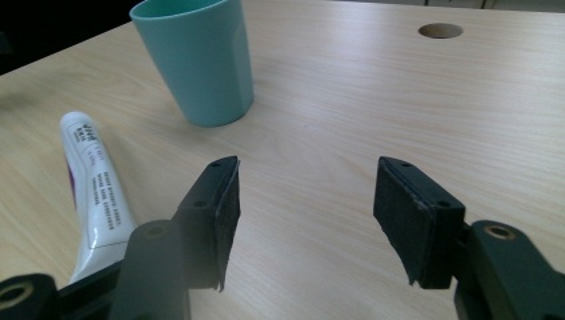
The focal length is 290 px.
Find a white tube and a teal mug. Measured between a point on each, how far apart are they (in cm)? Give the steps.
White tube: at (107, 222), depth ≈ 16.6 cm
Teal mug: at (191, 30), depth ≈ 20.0 cm
Offset across the image ≈ 13.2 cm
Depth offset = 20.0 − 16.6 = 3.4 cm
Total distance = √(offset across the image² + depth offset²) = √(13.2² + 3.4²) = 13.6 cm
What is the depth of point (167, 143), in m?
0.259
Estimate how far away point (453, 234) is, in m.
0.069
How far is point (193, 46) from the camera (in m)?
0.208
